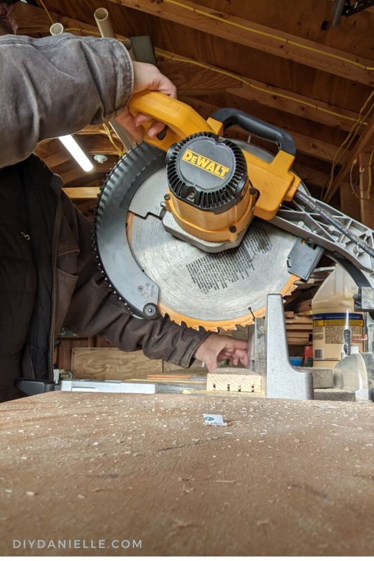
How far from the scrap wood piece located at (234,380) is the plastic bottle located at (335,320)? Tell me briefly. About 1.4 ft, straight-line.
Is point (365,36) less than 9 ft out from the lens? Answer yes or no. yes
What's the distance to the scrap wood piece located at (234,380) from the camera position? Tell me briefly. 3.2 ft or so.
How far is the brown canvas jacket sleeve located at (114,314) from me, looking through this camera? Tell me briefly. 4.3 ft.
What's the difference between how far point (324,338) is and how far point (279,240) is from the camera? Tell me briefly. 1.0 ft more distance.
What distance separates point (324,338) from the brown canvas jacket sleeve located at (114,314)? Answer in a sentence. I get 1.5 ft.
